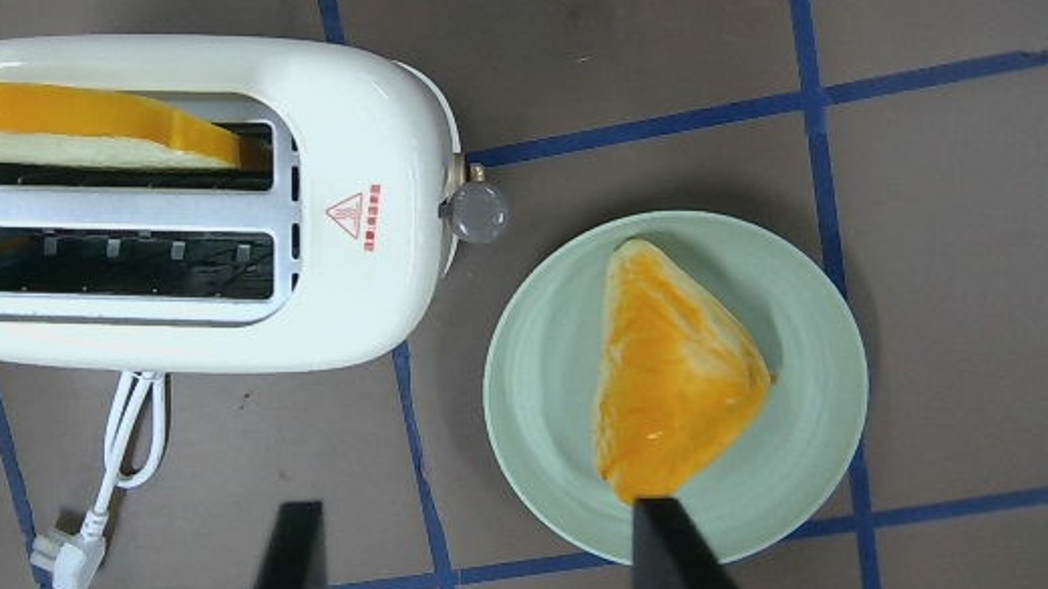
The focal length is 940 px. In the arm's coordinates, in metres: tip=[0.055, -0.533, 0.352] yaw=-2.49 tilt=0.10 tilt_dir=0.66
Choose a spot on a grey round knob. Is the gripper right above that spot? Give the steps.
Grey round knob: at (477, 206)
Spot straight below the gripper: (494, 242)
Error right in the image ~ -0.005 m
Error up in the image ~ 0.036 m
Image right, in the arm's axes = (cos(yaw), sin(yaw)) = (cos(-2.49), sin(-2.49)) = (-0.795, -0.606)
Image up, in the arm's axes = (-sin(yaw), cos(yaw)) = (0.606, -0.795)
Move = error right * image right + error up * image up = -0.005 * (-0.795, -0.606) + 0.036 * (0.606, -0.795) = (0.026, -0.026) m
New position = tip + move = (0.055, -0.533) + (0.026, -0.026) = (0.081, -0.559) m
Distance to move = sqrt(0.026**2 + (-0.026)**2) = 0.037 m
Lined up (within 0.02 m)? 0.037 >= 0.02, so no
